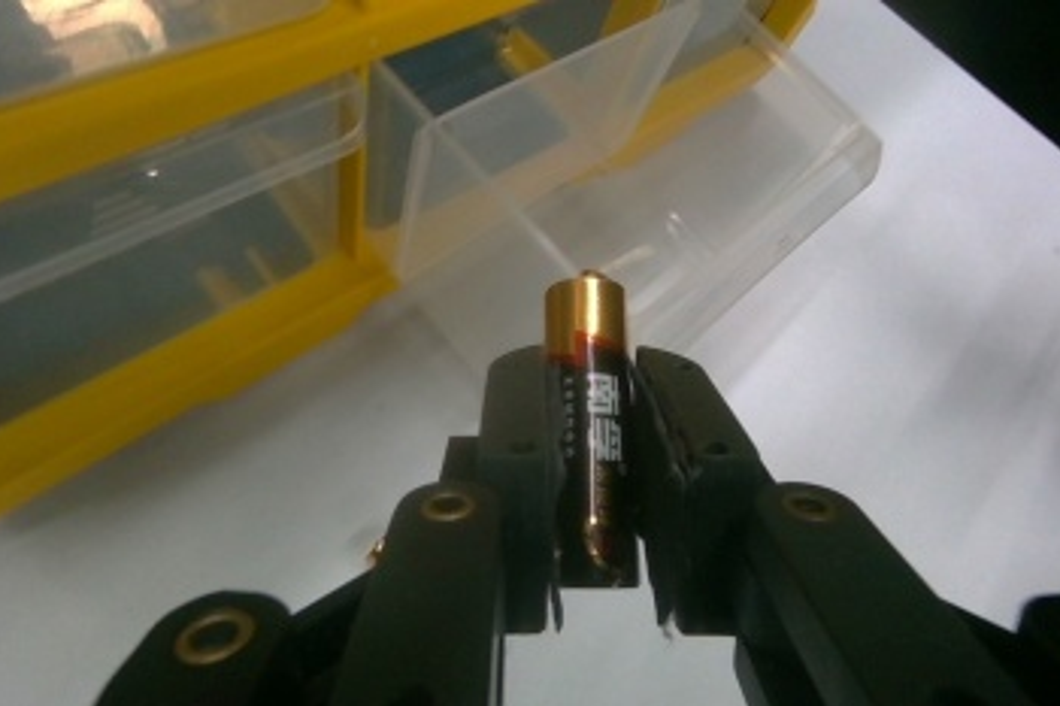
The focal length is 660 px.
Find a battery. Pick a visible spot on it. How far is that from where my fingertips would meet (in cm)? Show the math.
Where the fingertips would meet: at (583, 407), depth ≈ 11.4 cm
Battery: at (592, 383), depth ≈ 9.0 cm
Ahead = object depth − fingertip depth = 9.0 − 11.4 = -2.4 cm
Right of the fingertips ≈ -0.1 cm
Down from the fingertips ≈ -0.5 cm
Total distance = √(ahead² + right² + down²) = √((-2.4)² + (-0.1)² + (-0.5)²) = 2.5 cm
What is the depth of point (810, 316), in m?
0.297
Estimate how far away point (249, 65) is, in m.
0.127
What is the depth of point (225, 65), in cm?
12.5
